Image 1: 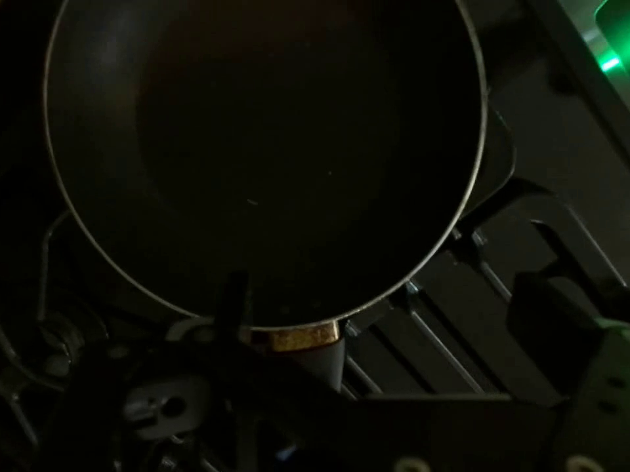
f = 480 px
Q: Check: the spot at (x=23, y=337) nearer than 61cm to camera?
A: yes
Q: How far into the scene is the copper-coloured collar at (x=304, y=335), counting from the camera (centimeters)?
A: about 25.7cm
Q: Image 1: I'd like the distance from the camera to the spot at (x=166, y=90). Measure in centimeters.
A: about 26.0cm
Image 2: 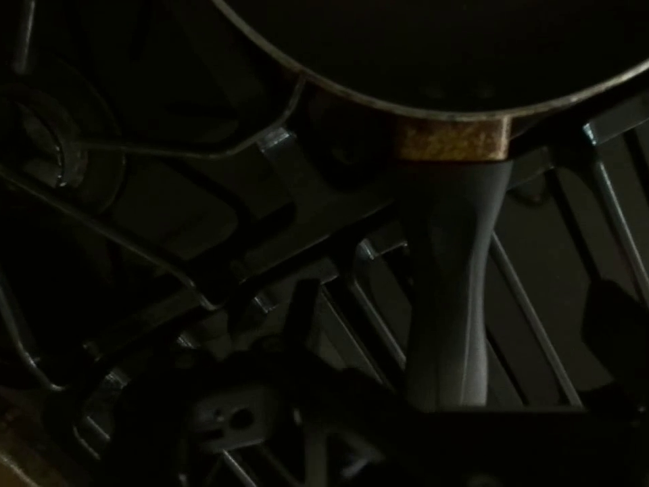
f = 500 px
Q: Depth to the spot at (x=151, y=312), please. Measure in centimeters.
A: about 27.5cm
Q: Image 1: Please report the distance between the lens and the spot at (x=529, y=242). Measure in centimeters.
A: about 32.7cm
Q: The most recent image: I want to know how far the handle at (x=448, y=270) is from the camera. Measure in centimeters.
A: about 16.8cm
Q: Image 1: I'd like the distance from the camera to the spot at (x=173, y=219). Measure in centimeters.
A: about 27.3cm
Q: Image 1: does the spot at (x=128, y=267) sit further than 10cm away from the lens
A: yes
